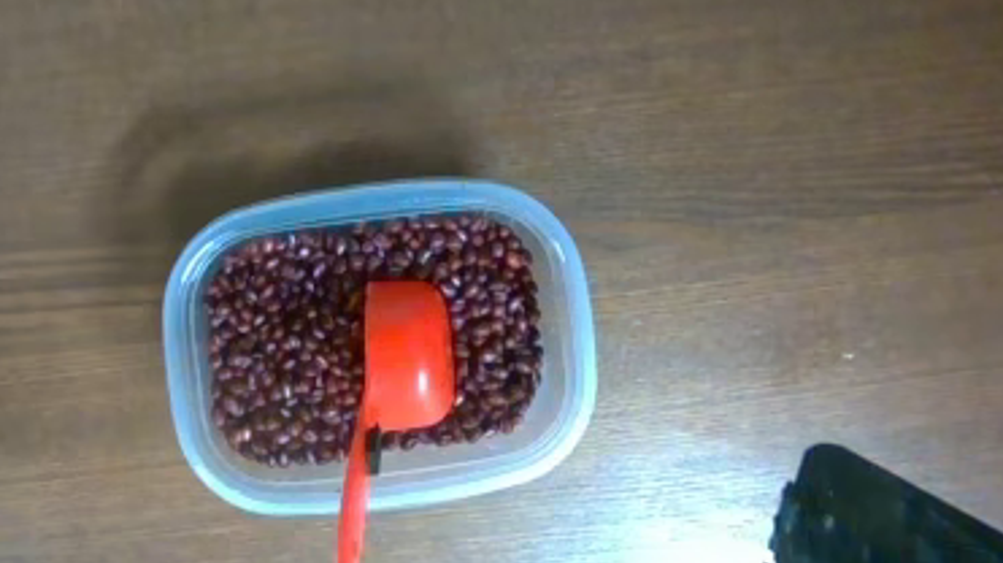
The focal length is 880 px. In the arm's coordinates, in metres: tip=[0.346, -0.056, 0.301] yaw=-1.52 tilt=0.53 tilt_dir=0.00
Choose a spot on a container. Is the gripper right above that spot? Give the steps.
Container: at (431, 475)
Spot straight below the gripper: (356, 314)
Error right in the picture ≈ 0.029 m
Error up in the picture ≈ -0.060 m
Picture right, in the arm's axes = (cos(yaw), sin(yaw)) = (cos(-1.52), sin(-1.52)) = (0.051, -0.999)
Picture up, in the arm's axes = (-sin(yaw), cos(yaw)) = (0.999, 0.051)
Move = error right · picture right + error up · picture up = 0.029 · (0.051, -0.999) + (-0.060) · (0.999, 0.051) = (-0.058, -0.032) m
Target = tip + move = (0.346, -0.056) + (-0.058, -0.032) = (0.288, -0.088) m
Length of the move = √((-0.058)² + (-0.032)²) = 0.066 m
Lined up (within 0.02 m)? 0.066 ≥ 0.02, so no
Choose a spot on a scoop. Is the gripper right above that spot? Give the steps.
Scoop: at (409, 328)
Spot straight below the gripper: (356, 314)
Error right in the picture ≈ 0.020 m
Error up in the picture ≈ -0.004 m
Picture right, in the arm's axes = (cos(yaw), sin(yaw)) = (cos(-1.52), sin(-1.52)) = (0.051, -0.999)
Picture up, in the arm's axes = (-sin(yaw), cos(yaw)) = (0.999, 0.051)
Move = error right · picture right + error up · picture up = 0.020 · (0.051, -0.999) + (-0.004) · (0.999, 0.051) = (-0.003, -0.020) m
Target = tip + move = (0.346, -0.056) + (-0.003, -0.020) = (0.343, -0.076) m
Length of the move = √((-0.003)² + (-0.020)²) = 0.02022 m
Lined up (within 0.02 m)? 0.02022 ≥ 0.02, so no
